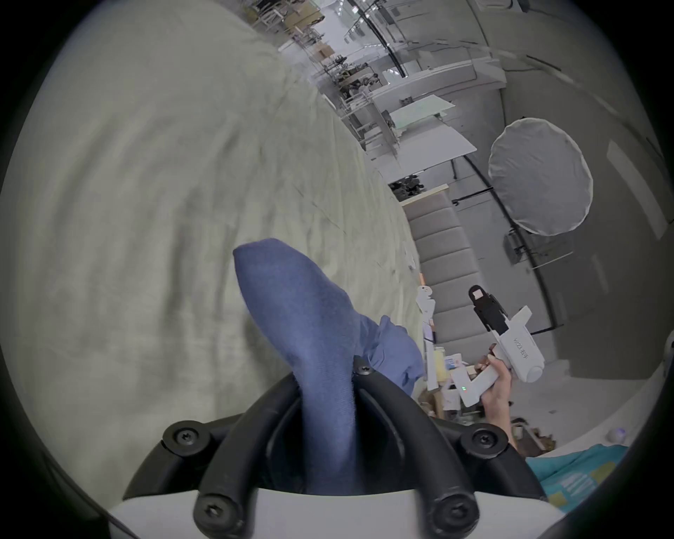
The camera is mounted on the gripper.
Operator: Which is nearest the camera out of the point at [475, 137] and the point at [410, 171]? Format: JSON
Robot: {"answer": "point at [410, 171]"}
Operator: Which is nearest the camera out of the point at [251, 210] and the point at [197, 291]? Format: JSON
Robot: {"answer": "point at [197, 291]"}
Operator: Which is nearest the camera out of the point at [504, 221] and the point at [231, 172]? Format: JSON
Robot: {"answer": "point at [231, 172]"}
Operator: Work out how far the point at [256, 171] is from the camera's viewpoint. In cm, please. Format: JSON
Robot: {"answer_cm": 21.2}
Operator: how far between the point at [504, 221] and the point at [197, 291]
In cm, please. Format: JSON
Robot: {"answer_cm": 926.9}
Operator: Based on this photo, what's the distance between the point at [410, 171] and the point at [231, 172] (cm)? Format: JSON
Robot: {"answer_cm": 303.8}
